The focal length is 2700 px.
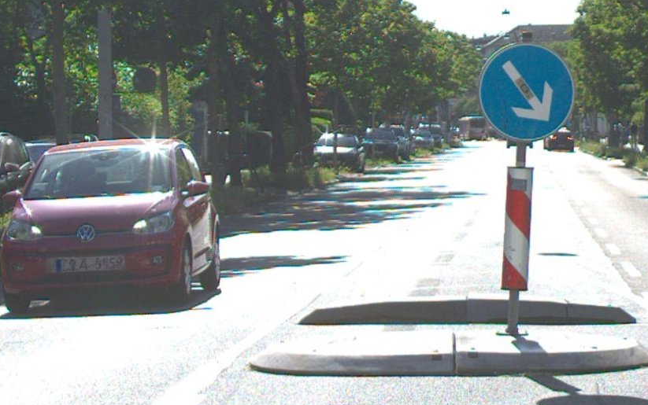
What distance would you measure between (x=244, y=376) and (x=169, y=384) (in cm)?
84

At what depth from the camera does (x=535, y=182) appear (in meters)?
16.5

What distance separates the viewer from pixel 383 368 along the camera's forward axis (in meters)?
15.7

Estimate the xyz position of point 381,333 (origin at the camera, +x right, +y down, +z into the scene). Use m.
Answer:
(0.41, 0.93, 19.22)

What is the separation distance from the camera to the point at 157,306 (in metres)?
23.5

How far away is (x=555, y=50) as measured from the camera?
1639cm

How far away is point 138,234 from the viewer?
930 inches

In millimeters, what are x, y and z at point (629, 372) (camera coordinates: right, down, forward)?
(1796, 995, 15879)

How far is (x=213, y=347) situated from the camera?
60.7ft

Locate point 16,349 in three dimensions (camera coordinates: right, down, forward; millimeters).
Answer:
(-2108, 1004, 18623)

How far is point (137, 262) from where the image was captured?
928 inches

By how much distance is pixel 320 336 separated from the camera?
19.0 metres

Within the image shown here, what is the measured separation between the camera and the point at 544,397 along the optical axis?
47.4 feet
